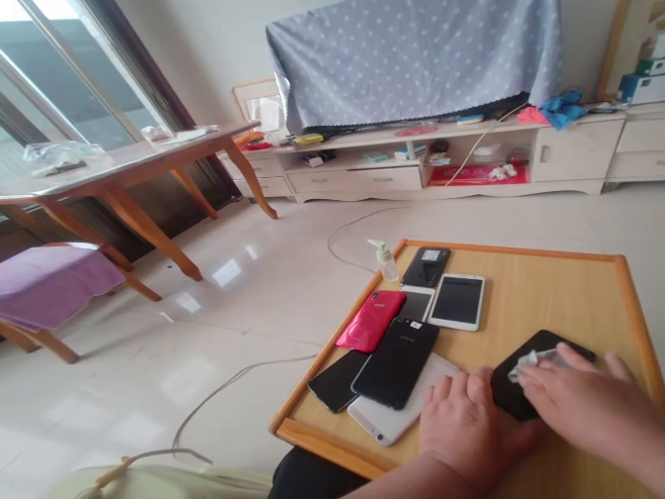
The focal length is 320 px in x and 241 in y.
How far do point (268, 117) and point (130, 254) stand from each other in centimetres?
340.8

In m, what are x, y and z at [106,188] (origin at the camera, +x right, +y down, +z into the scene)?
(-0.850, -0.314, 1.282)

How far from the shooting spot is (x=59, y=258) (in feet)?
4.79

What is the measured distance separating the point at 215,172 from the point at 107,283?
1.58 meters

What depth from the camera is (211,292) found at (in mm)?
1831

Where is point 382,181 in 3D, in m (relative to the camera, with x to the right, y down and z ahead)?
(0.300, -0.541, 1.829)

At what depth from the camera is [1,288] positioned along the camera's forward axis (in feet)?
4.50

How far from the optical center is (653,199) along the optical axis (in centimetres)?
138.4

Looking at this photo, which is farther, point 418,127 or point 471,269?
point 418,127

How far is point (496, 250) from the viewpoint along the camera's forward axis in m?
0.66

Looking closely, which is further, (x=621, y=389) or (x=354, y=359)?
(x=354, y=359)

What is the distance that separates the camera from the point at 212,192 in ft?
9.15

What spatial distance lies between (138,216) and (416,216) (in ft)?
4.50

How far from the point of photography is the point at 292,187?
7.394 ft

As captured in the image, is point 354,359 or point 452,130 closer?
point 354,359

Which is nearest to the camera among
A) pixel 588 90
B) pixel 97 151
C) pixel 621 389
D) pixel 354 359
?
pixel 621 389

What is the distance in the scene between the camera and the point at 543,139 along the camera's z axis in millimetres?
1422

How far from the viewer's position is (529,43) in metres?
1.22

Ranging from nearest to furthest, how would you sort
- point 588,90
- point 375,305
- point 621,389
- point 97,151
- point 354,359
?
point 621,389, point 354,359, point 375,305, point 588,90, point 97,151

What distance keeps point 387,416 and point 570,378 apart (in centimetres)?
22.4

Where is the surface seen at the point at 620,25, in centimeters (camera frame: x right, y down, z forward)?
(126.1, -130.6, 121.2)

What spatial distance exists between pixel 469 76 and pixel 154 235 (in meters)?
1.85

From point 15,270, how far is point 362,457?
1.75 metres
